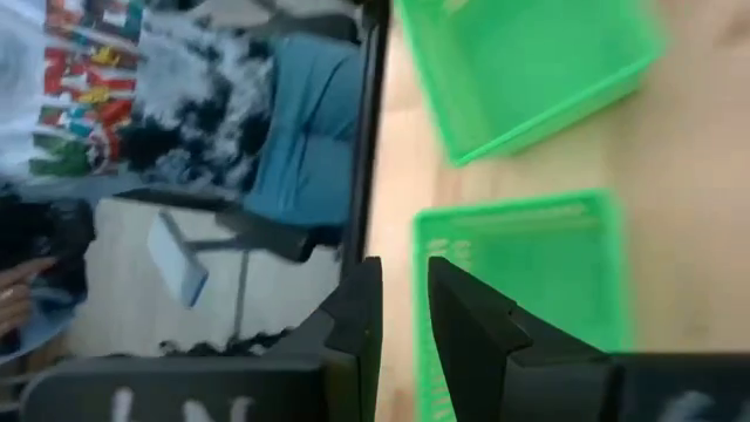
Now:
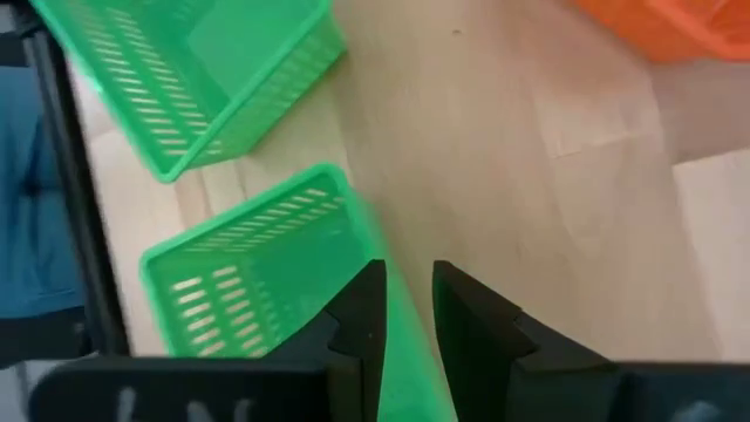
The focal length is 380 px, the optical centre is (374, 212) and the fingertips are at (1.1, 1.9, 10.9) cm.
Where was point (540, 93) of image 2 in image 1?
out of view
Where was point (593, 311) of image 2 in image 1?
out of view
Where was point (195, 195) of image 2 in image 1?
[449, 180]
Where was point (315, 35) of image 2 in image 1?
[625, 76]
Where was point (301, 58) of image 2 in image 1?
[601, 92]
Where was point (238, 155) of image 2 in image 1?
[500, 157]
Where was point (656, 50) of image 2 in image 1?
out of view
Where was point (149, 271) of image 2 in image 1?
[420, 225]
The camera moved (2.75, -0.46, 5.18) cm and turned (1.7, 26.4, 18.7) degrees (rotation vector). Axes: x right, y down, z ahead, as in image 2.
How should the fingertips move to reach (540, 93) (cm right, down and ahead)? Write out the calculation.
Match in image 1: out of view, so can't triangulate
Depth: about 17.5 cm
Right of the camera = (x - centre x) * depth / focal length = (540 - 374) * 17.5 / 380 = 7.6 cm
Down from the camera = (y - centre y) * depth / focal length = (93 - 212) * 17.5 / 380 = -5.5 cm
Offset = (right, down, depth) - fingertips = (7.6, -5.5, 17.5) - (1.1, 1.9, 10.9) = (6.5, -7.4, 6.6) cm
Is that point where the fingertips would close? no
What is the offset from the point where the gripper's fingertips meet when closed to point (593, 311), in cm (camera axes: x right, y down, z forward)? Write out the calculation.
Match in image 1: out of view, so can't triangulate
Depth: about 17.8 cm
Right of the camera: about 10.4 cm
Down from the camera: about 4.7 cm
Offset = (right, down, depth) - fingertips = (10.4, 4.7, 17.8) - (1.1, 1.9, 10.9) = (9.3, 2.8, 6.9) cm
Is that point where the fingertips would close? no
